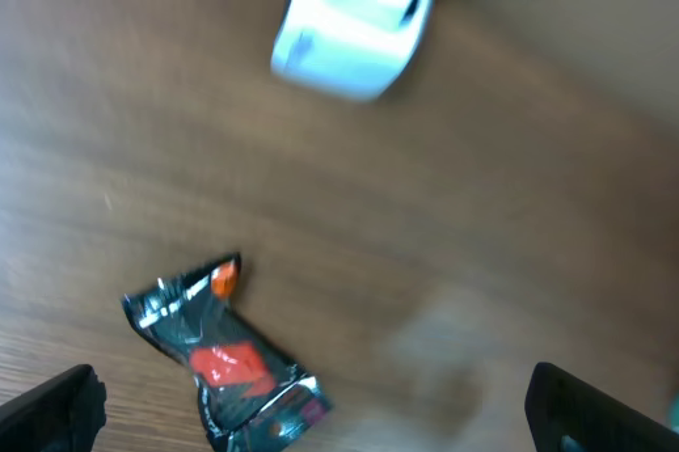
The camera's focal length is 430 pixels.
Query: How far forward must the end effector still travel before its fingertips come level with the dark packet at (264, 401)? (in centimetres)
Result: 13.5
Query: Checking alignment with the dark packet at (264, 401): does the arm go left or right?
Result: left
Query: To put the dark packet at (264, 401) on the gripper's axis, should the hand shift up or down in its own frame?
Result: down
